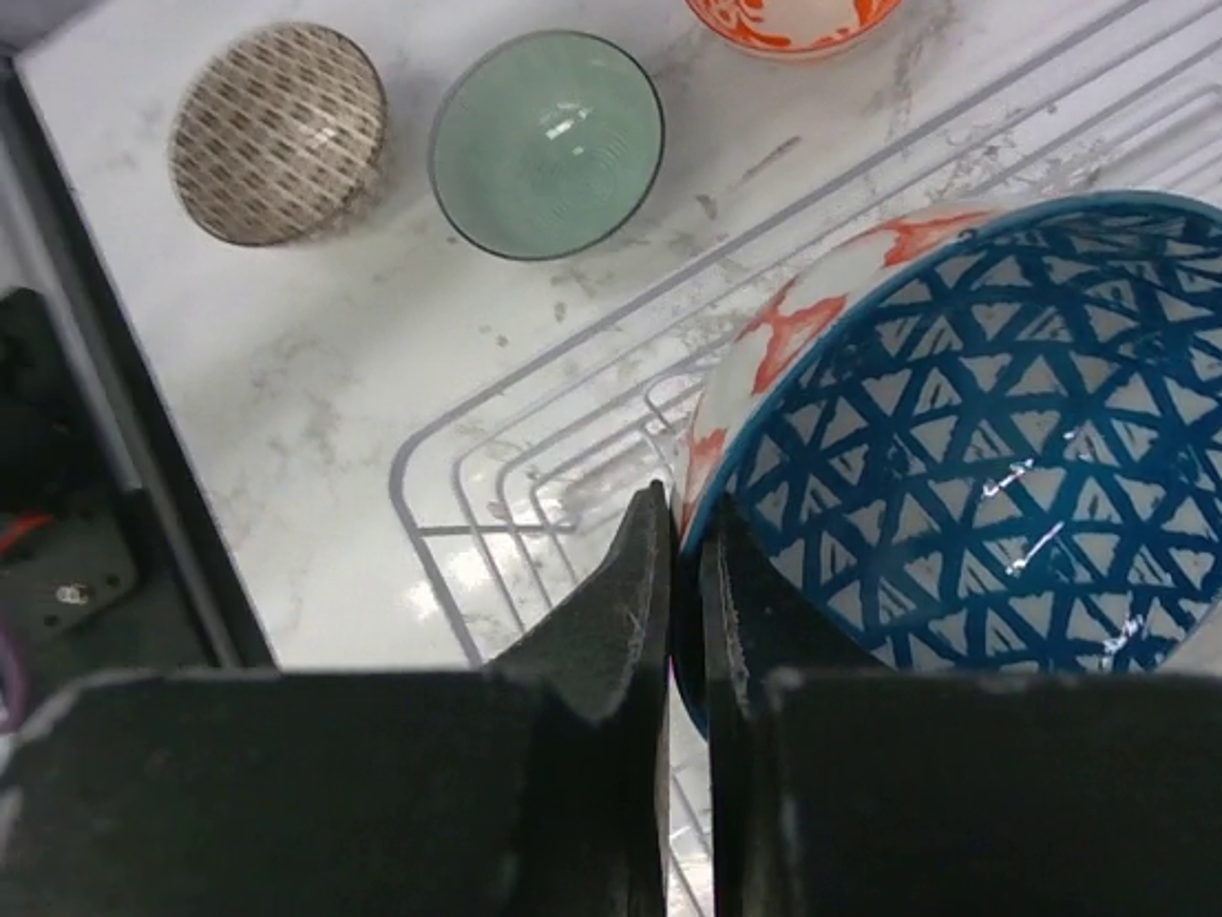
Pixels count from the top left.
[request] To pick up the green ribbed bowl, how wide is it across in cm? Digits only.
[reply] 11
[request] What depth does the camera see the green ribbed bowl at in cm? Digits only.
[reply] 44
